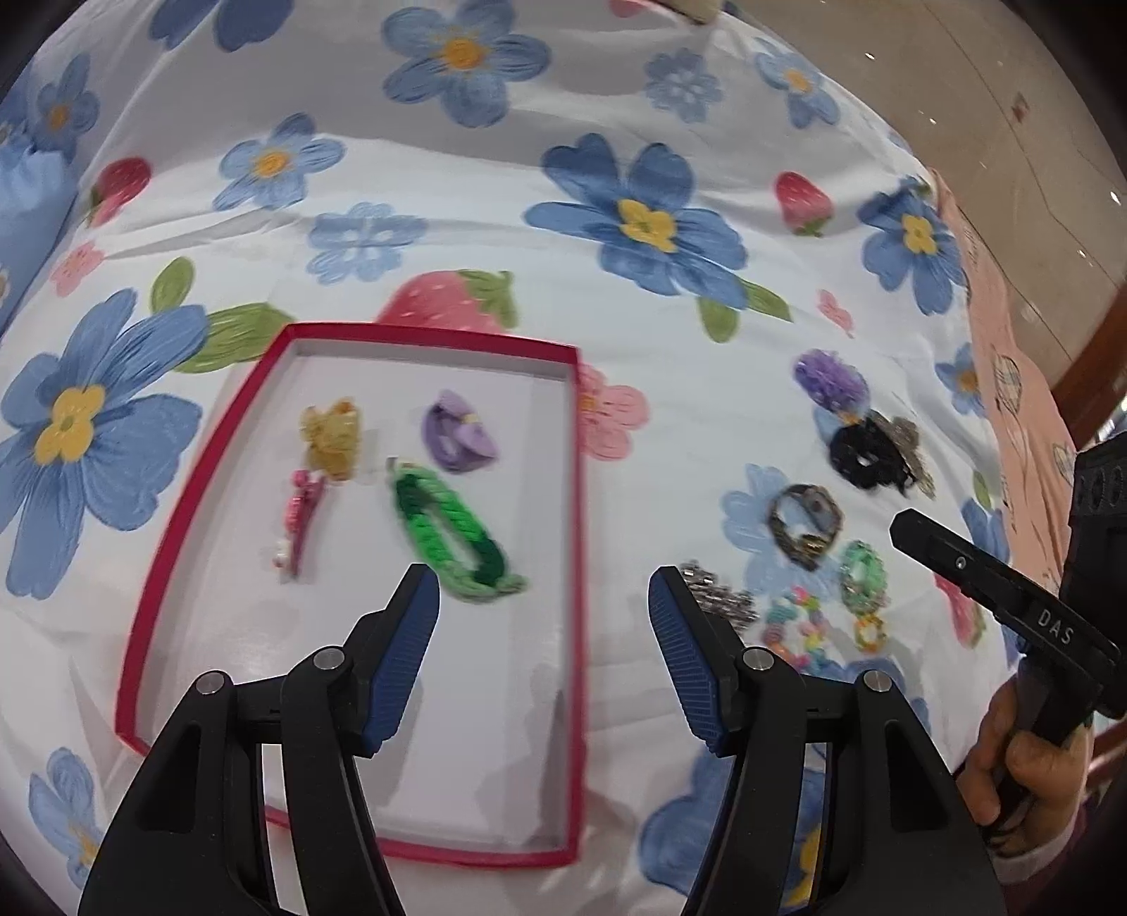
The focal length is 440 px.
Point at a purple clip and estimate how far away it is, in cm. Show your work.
Pixel: (456, 437)
Edges: (428, 449), (478, 418)
Size in pixels = sqrt((478 - 428)^2 + (449 - 418)^2) = 59 px
True size: about 3.5 cm
Distance = focal length * true size / size in pixels = 440 * 3.5 / 59 = 26.1 cm
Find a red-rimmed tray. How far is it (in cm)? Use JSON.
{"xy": [502, 666], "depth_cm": 18.4}
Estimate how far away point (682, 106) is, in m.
0.388
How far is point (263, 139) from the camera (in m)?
0.298
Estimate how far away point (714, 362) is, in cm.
34.6
